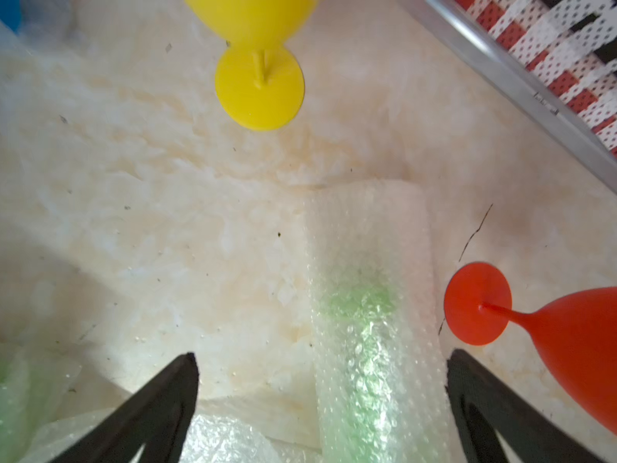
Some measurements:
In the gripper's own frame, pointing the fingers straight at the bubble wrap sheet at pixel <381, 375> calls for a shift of 4 cm right and 6 cm down.
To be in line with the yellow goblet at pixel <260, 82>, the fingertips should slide 5 cm left.
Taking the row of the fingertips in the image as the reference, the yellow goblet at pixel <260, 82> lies above it.
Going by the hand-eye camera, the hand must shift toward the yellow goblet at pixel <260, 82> up.
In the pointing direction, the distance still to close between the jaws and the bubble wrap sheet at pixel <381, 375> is 4 cm.
